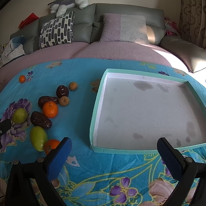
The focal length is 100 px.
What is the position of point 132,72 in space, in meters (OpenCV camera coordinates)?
(0.088, -0.095, 0.288)

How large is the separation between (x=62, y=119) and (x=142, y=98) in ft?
0.652

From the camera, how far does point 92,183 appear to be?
0.391 ft

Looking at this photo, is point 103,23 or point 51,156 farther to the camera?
point 103,23

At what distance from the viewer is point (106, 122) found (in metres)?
0.199

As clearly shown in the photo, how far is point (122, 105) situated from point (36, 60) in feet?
2.311

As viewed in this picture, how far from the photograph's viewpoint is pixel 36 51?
747mm

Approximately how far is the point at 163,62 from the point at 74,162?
1.912ft

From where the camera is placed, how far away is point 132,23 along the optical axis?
63.8 cm

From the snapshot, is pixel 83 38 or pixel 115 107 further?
pixel 83 38

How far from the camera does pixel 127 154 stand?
0.153 metres

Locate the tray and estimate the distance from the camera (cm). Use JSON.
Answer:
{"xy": [97, 101], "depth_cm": 20.6}

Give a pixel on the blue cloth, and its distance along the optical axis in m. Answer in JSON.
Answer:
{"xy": [81, 75], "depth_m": 0.338}

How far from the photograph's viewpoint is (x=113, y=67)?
366 mm

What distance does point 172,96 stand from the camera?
0.809 ft

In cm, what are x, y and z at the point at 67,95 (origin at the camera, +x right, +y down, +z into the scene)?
(-9.3, -2.0, 25.5)

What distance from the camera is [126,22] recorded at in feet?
2.108

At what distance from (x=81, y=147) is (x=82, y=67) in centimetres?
30.6

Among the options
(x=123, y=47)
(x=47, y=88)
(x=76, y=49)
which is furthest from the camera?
(x=76, y=49)
